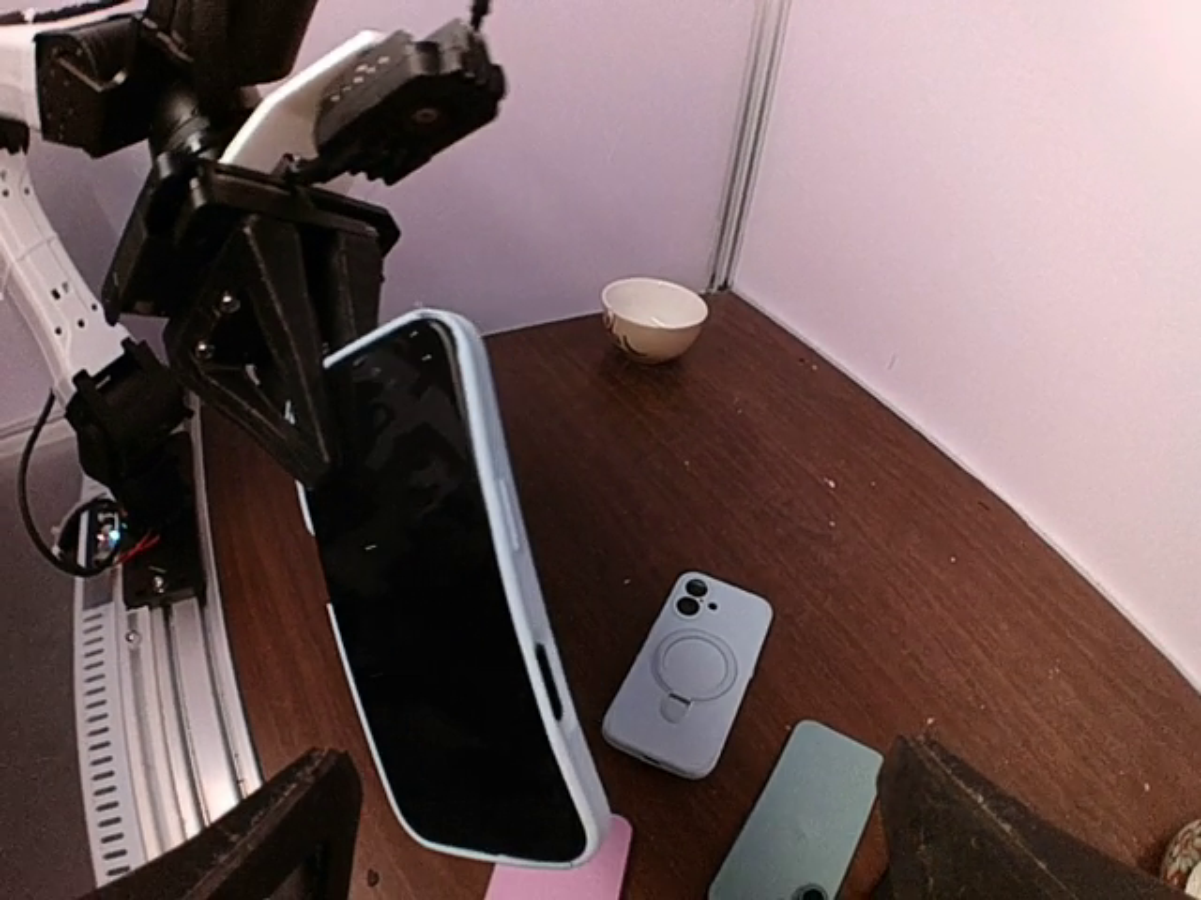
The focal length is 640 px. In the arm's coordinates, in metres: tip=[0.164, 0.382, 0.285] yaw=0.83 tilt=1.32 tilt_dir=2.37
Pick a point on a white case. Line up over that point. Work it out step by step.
White case: pixel (518, 576)
Spot straight below the gripper: (591, 876)
Offset right in the picture ≈ -0.022 m
Offset up in the picture ≈ 0.055 m
Picture right, in the arm's axes = (cos(yaw), sin(yaw)) = (cos(0.83), sin(0.83)) = (0.675, 0.738)
Picture up, in the arm's axes = (-sin(yaw), cos(yaw)) = (-0.738, 0.675)
Move = offset right × picture right + offset up × picture up = -0.022 × (0.675, 0.738) + 0.055 × (-0.738, 0.675) = (-0.055, 0.021) m
New position = tip + move = (0.164, 0.382) + (-0.055, 0.021) = (0.109, 0.403) m
Length of the move = √((-0.055)² + 0.021²) = 0.059 m
Lined up already (within 0.02 m)? 0.059 ≥ 0.02, so no
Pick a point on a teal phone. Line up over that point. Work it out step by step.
Teal phone: pixel (794, 848)
Spot straight below the gripper: (591, 876)
Offset right in the picture ≈ 0.132 m
Offset up in the picture ≈ 0.061 m
Picture right, in the arm's axes = (cos(yaw), sin(yaw)) = (cos(0.83), sin(0.83)) = (0.675, 0.738)
Picture up, in the arm's axes = (-sin(yaw), cos(yaw)) = (-0.738, 0.675)
Move = offset right × picture right + offset up × picture up = 0.132 × (0.675, 0.738) + 0.061 × (-0.738, 0.675) = (0.044, 0.139) m
New position = tip + move = (0.164, 0.382) + (0.044, 0.139) = (0.208, 0.521) m
Length of the move = √(0.044² + 0.139²) = 0.146 m
Lined up already (within 0.02 m)? 0.146 ≥ 0.02, so no
